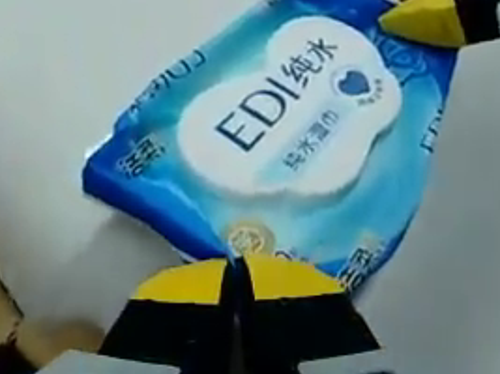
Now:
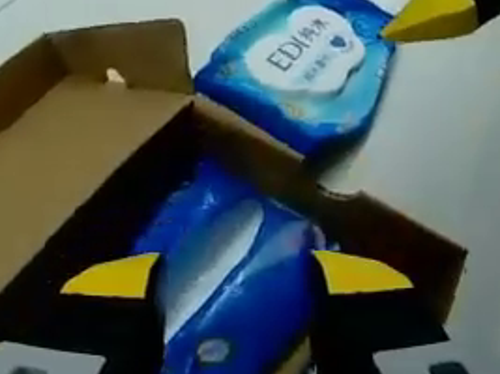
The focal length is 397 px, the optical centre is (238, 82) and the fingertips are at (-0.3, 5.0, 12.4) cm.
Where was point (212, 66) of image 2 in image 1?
[114, 145]
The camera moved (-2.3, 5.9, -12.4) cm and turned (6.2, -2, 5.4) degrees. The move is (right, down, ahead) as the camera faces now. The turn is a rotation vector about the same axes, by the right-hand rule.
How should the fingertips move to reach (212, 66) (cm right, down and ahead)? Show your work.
In image 1: (114, 145)
Lens distortion: small
Corrected for the turn = (114, 145) rotated by (-6.2, 2, -5.4) degrees = (135, 200)
Shift in y = 200 − 66 = 134 px
Pixels from centre = 200 − 82 = 118 px
Depth = (focal length × move down − pixels from centre × move ahead) ÷ shift = (397 × 5.9 − 118 × (-12.4)) ÷ 134 = (2342.3 − (-1463.2)) ÷ 134 = 3805.5 ÷ 134 = 28.4 cm
Right of the camera = (x − centre x) × depth ÷ focal length = (212 − 238) × 28.4 ÷ 397 = -1.9 cm
Down from the camera = (y − centre y) × depth ÷ focal length = (66 − 82) × 28.4 ÷ 397 = -1.1 cm
From the fingertips = (right, down, depth) − fingertips = (-1.9, -1.1, 28.4) − (-0.3, 5.0, 12.4) = (-1.6, -6.1, 16.0) cm
Between the fingers? no
